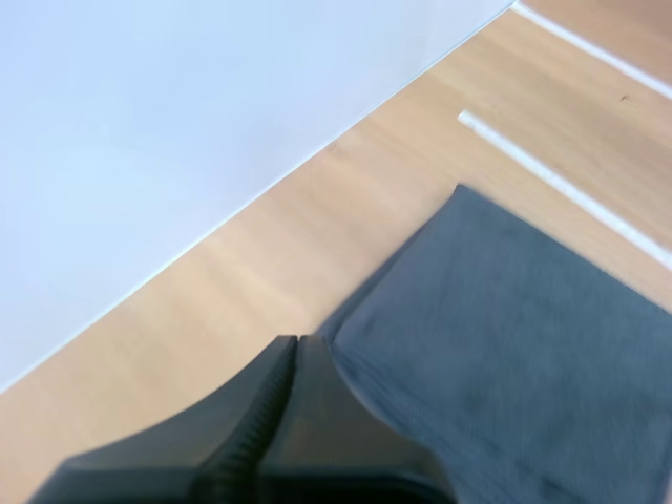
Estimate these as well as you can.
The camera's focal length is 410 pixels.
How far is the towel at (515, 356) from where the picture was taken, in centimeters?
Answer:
Its depth is about 27.7 cm.
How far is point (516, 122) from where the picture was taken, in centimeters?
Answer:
Its depth is about 36.4 cm.
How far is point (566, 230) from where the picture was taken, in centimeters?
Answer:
Its depth is about 31.9 cm.
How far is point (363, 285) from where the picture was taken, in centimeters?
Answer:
Its depth is about 29.9 cm.
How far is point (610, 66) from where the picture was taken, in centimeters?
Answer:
Its depth is about 39.4 cm.
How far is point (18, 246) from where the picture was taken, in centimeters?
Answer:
Its depth is about 19.9 cm.
